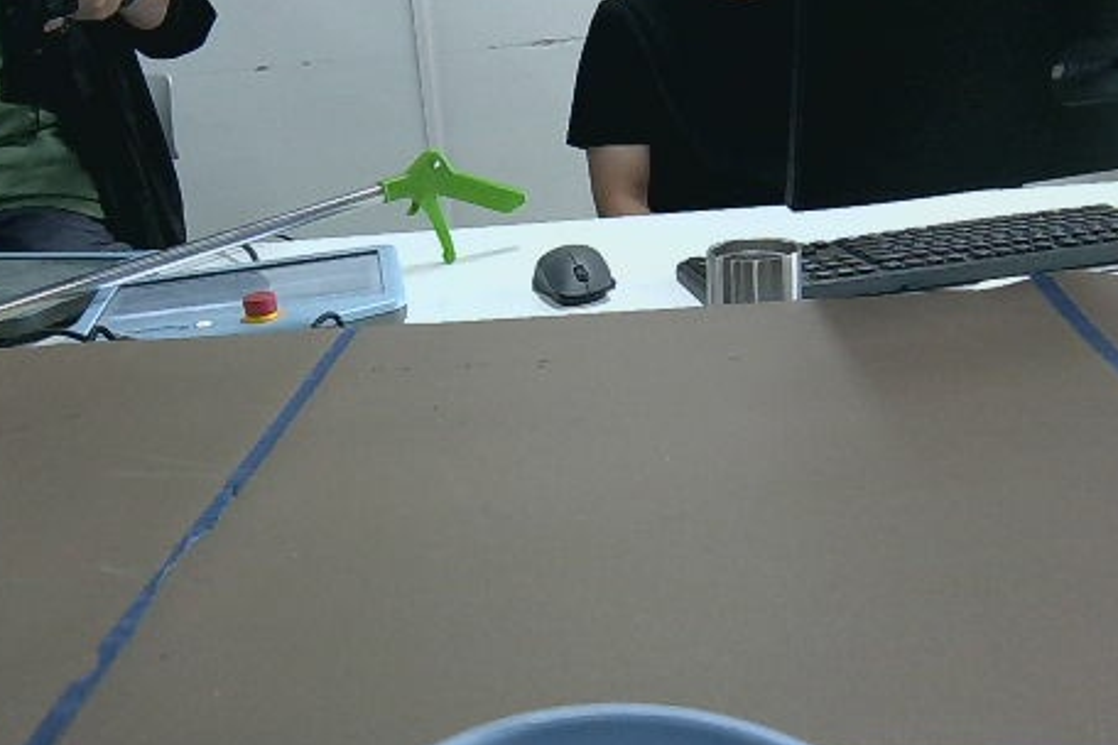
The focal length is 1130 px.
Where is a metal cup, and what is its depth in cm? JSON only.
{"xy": [749, 268], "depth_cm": 68.9}
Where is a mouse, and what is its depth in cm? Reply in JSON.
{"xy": [570, 273], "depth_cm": 104.5}
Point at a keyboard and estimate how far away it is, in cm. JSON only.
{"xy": [1082, 236], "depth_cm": 101.5}
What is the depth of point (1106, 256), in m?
0.983
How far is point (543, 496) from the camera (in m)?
0.459
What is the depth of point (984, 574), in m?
0.373
